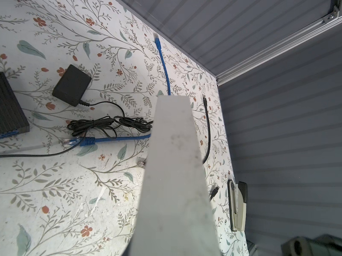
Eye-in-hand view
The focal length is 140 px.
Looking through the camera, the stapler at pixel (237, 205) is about 501mm away.
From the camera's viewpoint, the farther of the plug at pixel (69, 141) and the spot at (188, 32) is the spot at (188, 32).
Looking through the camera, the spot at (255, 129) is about 641mm away.
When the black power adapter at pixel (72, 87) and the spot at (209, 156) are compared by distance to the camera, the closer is the black power adapter at pixel (72, 87).
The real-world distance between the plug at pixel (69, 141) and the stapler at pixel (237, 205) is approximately 533mm.
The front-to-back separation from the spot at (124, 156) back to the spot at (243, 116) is 401mm.
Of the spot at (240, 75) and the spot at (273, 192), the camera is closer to the spot at (273, 192).
